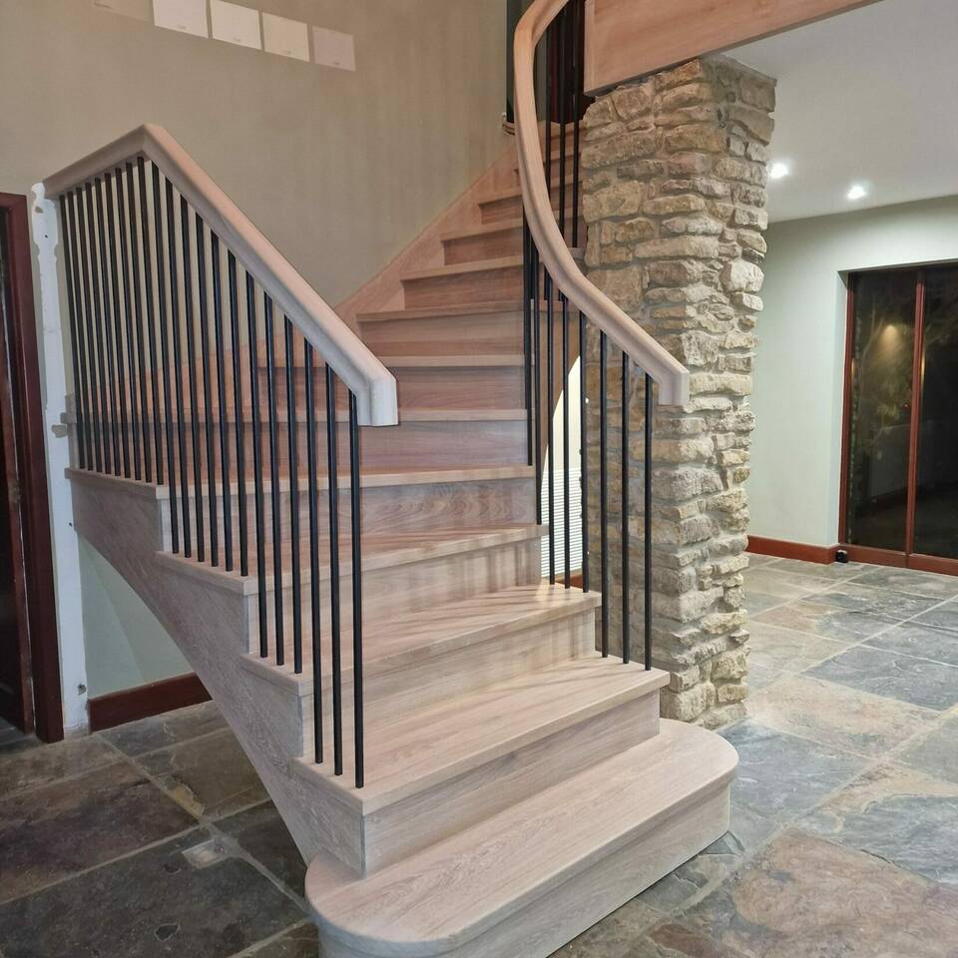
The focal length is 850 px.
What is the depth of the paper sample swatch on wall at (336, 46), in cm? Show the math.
Edges: (333, 30), (333, 68)
Real span ≈ 16.2 cm
Span in pixels = 68 - 30 = 38 px
Distance = focal length * real span / span in pixels = 850 * 16.2 / 38 = 362.4 cm
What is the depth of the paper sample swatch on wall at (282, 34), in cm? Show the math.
Edges: (263, 13), (308, 61)
Real span ≈ 27.0 cm
Span in pixels = sqrt((308 - 263)^2 + (61 - 13)^2) = 66 px
Distance = focal length * real span / span in pixels = 850 * 27.0 / 66 = 347.7 cm
